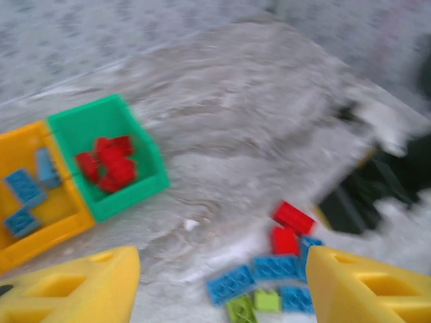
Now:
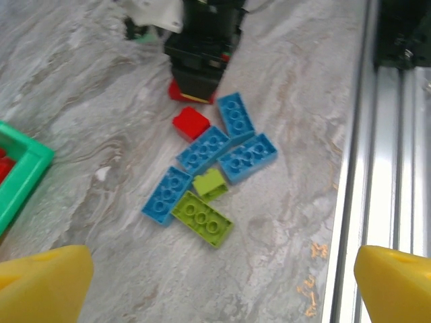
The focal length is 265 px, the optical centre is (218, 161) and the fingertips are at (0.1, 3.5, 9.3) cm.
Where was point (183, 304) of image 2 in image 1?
out of view
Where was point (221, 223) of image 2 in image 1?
out of view
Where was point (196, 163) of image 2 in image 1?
[265, 274]
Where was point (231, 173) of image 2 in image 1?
[284, 303]
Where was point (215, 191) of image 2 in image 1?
[265, 309]
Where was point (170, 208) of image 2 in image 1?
[226, 297]
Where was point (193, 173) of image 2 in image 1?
[258, 282]
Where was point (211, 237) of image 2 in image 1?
out of view
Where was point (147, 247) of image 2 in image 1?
[189, 311]
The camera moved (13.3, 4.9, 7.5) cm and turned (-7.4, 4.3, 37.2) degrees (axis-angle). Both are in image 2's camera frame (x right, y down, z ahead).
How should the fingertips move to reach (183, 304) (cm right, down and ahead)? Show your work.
Match in image 1: out of view, so can't triangulate
Depth ≈ 27.2 cm
Right of the camera ≈ -3.7 cm
Down from the camera ≈ 14.8 cm
From the fingertips = (right, down, depth) - fingertips = (-3.7, 14.8, 27.2) - (0.1, 3.5, 9.3) = (-3.8, 11.3, 17.9) cm
Between the fingers? no
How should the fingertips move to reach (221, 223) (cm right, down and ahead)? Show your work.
Match in image 1: out of view, so can't triangulate
Depth ≈ 28.6 cm
Right of the camera = (x - centre x) * depth / focal length = (221 - 218) * 28.6 / 265 = 0.3 cm
Down from the camera = (y - centre y) * depth / focal length = (223 - 161) * 28.6 / 265 = 6.7 cm
From the fingertips = (right, down, depth) - fingertips = (0.3, 6.7, 28.6) - (0.1, 3.5, 9.3) = (0.2, 3.2, 19.3) cm
Between the fingers? no
